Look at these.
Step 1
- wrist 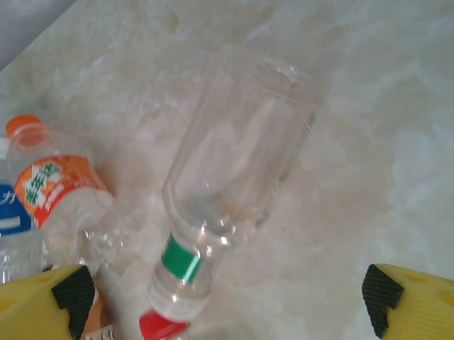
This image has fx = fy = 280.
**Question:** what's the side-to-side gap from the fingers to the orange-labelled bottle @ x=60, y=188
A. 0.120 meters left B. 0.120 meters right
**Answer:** A

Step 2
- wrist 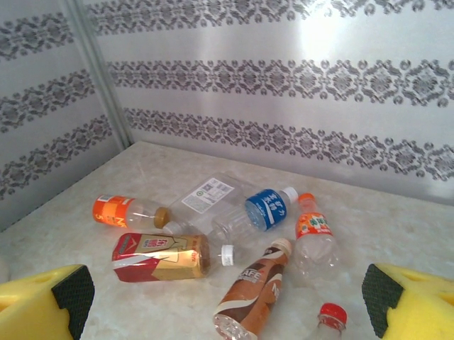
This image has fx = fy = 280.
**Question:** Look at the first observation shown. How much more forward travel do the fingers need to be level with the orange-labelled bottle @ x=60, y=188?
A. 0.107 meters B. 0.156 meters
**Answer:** A

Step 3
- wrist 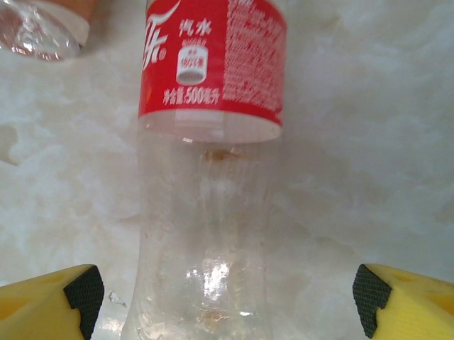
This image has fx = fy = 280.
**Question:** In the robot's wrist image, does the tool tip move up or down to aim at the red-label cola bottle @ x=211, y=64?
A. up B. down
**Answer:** A

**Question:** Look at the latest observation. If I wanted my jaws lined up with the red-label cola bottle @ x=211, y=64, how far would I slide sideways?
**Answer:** 0.006 meters left

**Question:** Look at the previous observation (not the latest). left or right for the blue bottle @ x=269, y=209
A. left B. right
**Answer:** B

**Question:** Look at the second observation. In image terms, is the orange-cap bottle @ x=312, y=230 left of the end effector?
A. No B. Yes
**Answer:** A

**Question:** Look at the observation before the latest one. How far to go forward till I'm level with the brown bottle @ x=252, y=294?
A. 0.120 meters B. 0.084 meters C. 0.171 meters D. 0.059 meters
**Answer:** C

